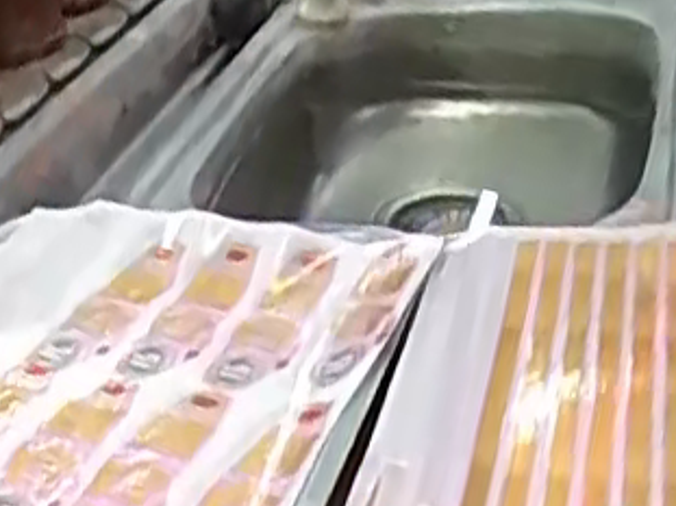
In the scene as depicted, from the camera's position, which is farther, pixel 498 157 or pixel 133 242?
pixel 498 157

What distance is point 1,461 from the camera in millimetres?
568

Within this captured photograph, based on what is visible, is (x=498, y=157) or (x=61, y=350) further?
(x=498, y=157)

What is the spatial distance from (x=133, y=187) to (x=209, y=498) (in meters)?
0.543

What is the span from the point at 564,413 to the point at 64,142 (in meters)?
0.467

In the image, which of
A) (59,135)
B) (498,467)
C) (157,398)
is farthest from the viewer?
(59,135)

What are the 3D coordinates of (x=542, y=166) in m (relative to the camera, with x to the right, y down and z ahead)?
(0.160, -0.069, 1.032)

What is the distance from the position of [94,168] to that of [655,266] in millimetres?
452

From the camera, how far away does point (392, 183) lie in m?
1.033

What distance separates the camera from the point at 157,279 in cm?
71.0

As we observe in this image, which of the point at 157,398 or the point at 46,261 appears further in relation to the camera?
the point at 46,261

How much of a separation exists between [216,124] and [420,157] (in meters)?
0.208

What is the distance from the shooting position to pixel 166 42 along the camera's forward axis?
3.496ft

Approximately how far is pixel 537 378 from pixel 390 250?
14.0 cm

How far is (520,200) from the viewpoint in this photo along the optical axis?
40.61 inches

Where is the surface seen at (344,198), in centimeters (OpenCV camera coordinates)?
(0.5, -4.4, 102.8)

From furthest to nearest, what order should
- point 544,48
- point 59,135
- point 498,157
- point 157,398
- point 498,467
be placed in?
1. point 544,48
2. point 498,157
3. point 59,135
4. point 157,398
5. point 498,467

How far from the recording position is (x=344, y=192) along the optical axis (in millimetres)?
1026

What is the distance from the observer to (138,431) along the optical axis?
1.911ft

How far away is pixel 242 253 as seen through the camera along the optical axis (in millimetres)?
713

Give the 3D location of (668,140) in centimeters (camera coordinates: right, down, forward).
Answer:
(19.9, -6.9, 80.0)

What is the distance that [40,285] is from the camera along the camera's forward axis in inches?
27.16

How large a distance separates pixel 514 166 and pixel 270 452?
20.69 inches
